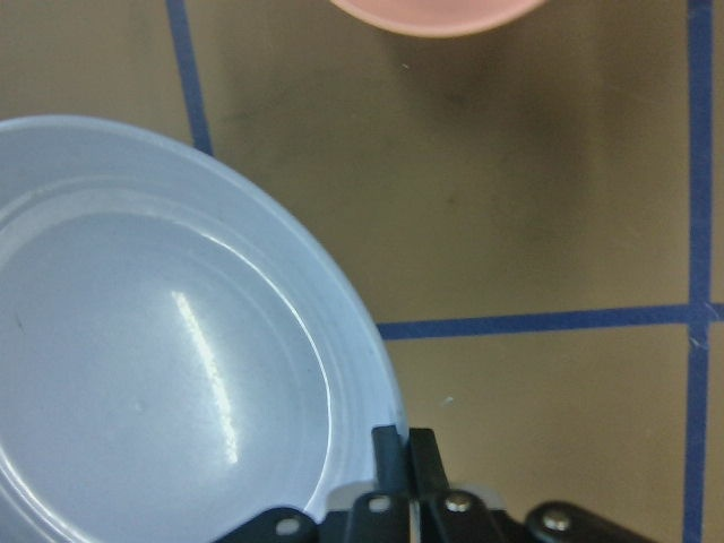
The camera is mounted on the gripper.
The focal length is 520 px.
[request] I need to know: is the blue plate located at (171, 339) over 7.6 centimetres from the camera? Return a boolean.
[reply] True
